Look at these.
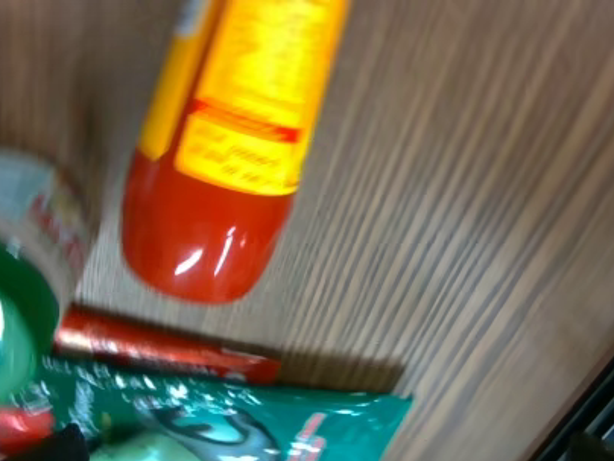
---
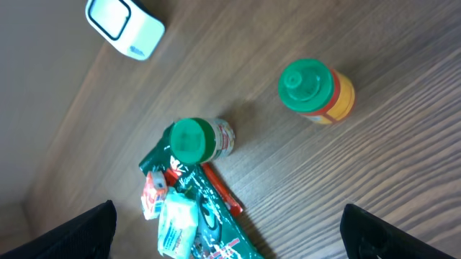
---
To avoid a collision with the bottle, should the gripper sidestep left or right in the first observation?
right
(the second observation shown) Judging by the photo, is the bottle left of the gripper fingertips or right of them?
right
